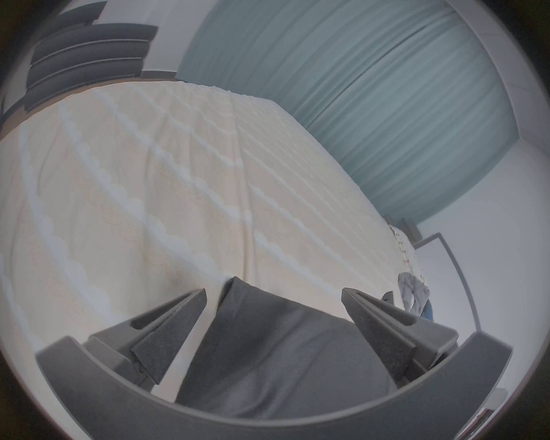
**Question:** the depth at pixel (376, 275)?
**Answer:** Approx. 374 mm.

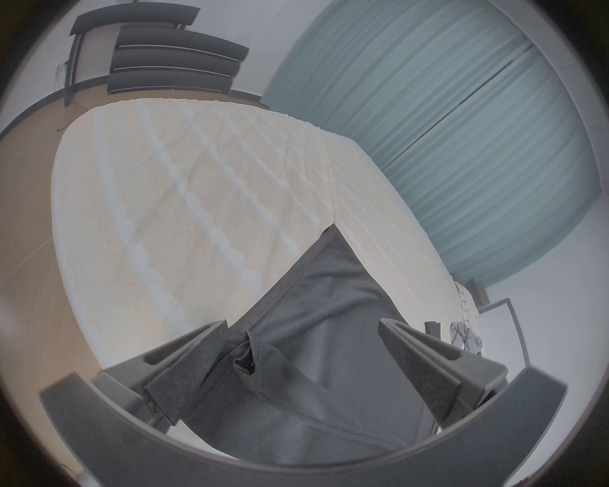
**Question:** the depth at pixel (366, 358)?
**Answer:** Approx. 194 mm.

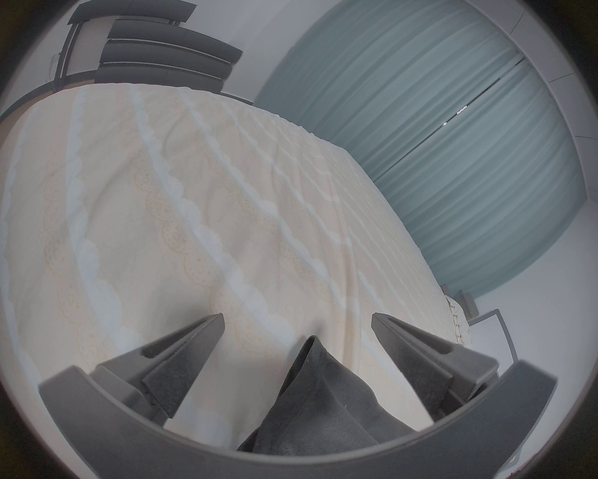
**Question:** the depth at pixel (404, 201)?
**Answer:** Approx. 1228 mm.

